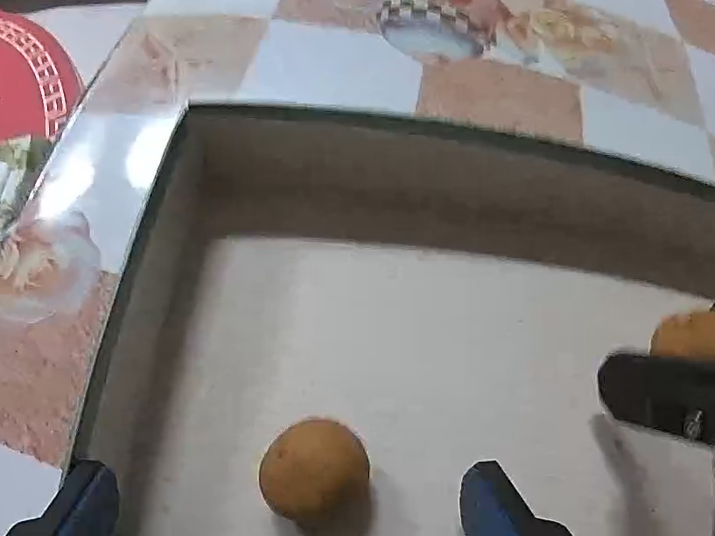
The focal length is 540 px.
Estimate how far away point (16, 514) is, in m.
0.140
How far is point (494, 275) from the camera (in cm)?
15.3
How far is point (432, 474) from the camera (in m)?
0.132
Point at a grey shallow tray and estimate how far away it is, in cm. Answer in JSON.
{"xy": [458, 136], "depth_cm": 13.8}
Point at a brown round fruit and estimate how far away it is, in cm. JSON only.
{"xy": [313, 483], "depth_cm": 11.4}
